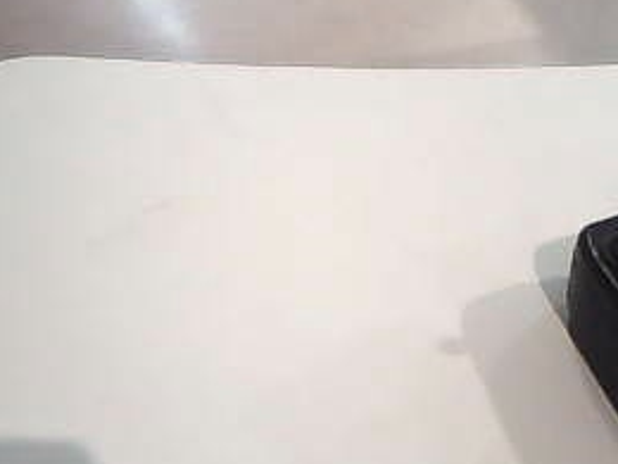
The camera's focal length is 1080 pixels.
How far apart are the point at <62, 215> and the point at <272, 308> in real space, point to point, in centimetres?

Approximately 11.1 cm.

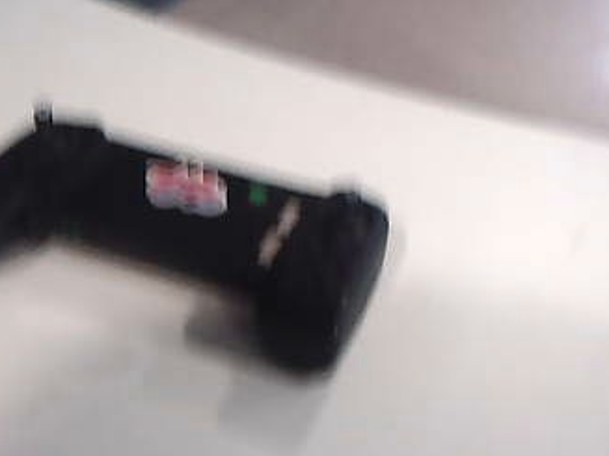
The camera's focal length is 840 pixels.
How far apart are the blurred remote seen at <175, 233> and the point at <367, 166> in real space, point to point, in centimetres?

Approximately 15.3 cm.

